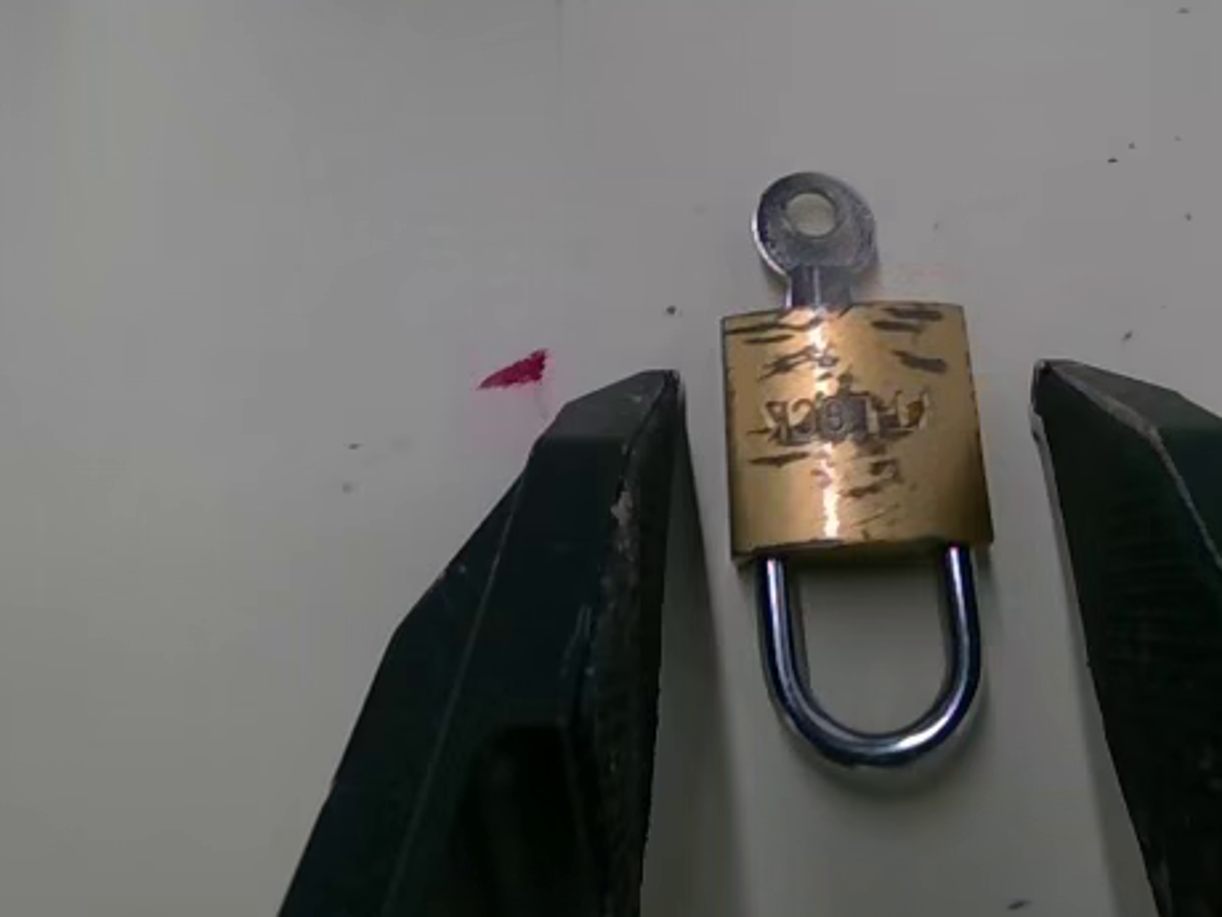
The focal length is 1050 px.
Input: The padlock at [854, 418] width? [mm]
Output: 24 millimeters
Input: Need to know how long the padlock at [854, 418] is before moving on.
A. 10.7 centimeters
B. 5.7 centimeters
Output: B
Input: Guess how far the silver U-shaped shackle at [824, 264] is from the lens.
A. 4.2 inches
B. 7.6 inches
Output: A
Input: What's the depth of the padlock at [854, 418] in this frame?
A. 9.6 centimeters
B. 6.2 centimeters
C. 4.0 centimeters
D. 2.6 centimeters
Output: A
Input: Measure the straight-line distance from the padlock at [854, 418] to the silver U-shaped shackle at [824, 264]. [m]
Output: 0.019 meters
